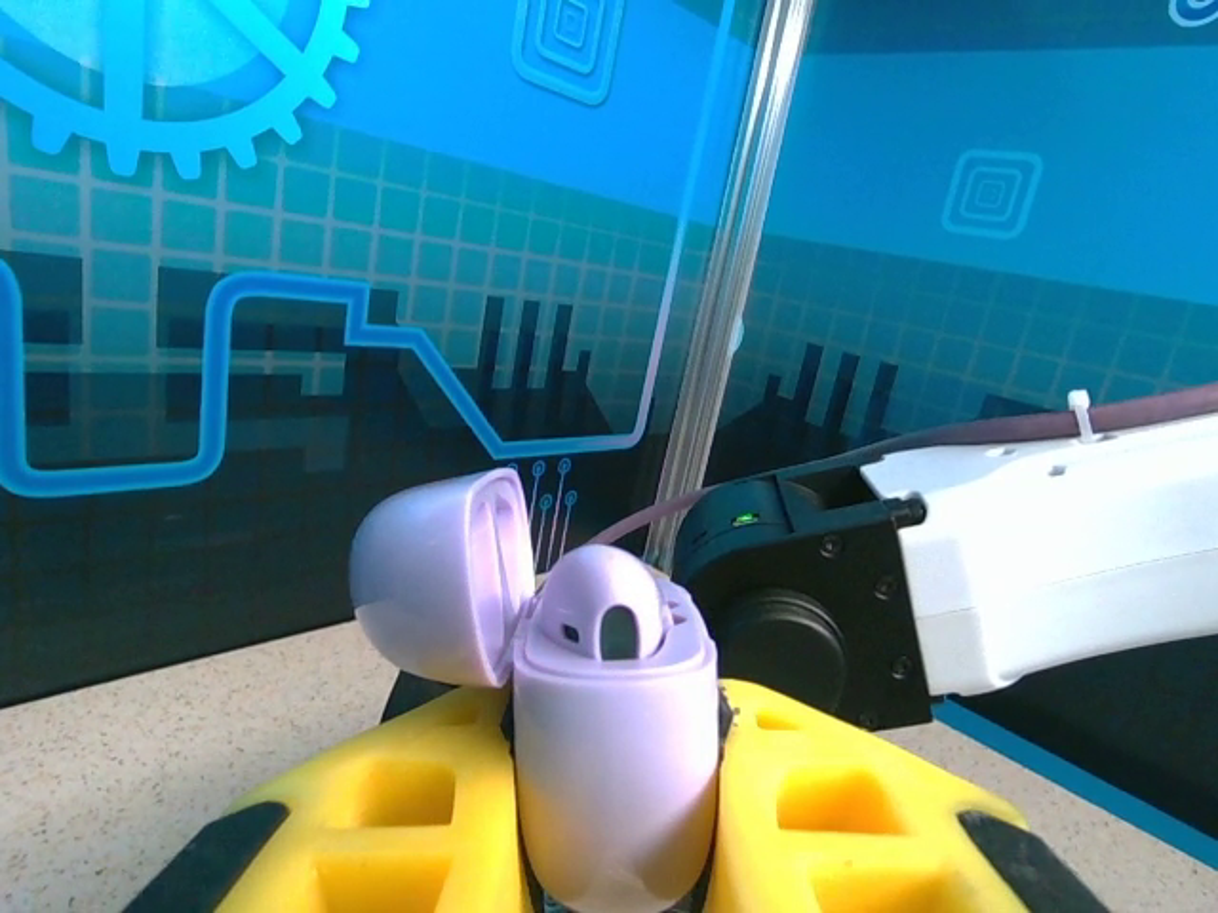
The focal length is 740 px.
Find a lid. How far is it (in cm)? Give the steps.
Location: (442, 552)
Endpoints: (442, 482), (442, 681)
Size in pixels = 681 - 482 = 199 px
Real size ≈ 2.0 cm
Distance = focal length · real size / size in pixels = 740 · 2.0 / 199 = 7.4 cm
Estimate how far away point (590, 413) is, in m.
0.802
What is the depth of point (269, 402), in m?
0.546
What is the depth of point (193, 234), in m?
0.478
